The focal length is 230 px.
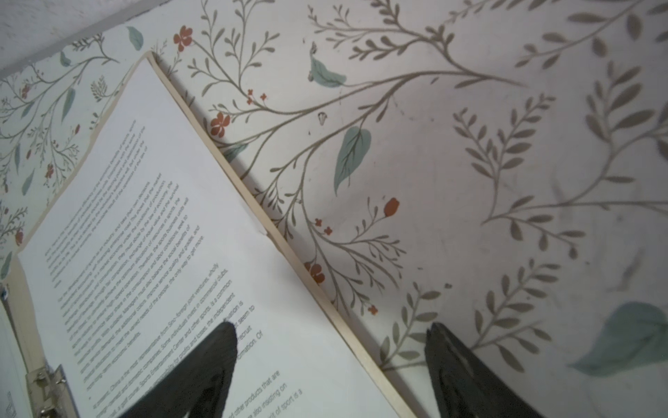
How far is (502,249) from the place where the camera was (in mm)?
92

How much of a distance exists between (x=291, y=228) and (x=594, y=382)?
129 millimetres

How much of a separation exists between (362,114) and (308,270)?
79 millimetres

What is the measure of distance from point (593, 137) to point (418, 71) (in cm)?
7.0

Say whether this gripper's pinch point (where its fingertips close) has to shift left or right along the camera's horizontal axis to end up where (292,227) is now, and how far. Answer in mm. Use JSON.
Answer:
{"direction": "left", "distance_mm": 20}

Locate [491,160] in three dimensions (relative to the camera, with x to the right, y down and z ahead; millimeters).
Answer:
(66, -17, 96)

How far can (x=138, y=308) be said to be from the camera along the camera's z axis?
0.524 ft

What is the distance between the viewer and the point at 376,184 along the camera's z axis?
111 millimetres

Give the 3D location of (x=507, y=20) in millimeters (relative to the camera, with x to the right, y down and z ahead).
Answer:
(74, -72, 98)

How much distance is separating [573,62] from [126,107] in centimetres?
27.5

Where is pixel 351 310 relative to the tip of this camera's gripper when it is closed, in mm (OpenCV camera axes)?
(10, -3, 16)

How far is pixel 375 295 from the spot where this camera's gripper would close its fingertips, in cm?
2.7

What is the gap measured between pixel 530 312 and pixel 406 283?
4.5 centimetres

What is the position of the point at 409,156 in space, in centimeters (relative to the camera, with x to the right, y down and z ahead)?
(3.6, -2.0, 10.7)

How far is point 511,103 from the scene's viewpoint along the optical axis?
9.5 cm

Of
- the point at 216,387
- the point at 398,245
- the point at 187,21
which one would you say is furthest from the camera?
the point at 187,21

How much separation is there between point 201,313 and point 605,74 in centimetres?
21.4

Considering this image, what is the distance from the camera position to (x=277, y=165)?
0.131m

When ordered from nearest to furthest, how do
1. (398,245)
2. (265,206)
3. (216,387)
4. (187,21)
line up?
(216,387), (398,245), (265,206), (187,21)

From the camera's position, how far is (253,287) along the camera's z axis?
5.09 inches

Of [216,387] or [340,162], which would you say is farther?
[340,162]

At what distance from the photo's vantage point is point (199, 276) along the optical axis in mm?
142

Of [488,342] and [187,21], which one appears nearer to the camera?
[488,342]

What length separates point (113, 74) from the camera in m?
0.196

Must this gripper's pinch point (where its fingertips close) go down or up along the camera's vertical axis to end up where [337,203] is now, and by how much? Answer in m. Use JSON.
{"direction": "up", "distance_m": 0.051}

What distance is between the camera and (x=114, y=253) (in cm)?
17.3

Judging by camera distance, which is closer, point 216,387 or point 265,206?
point 216,387
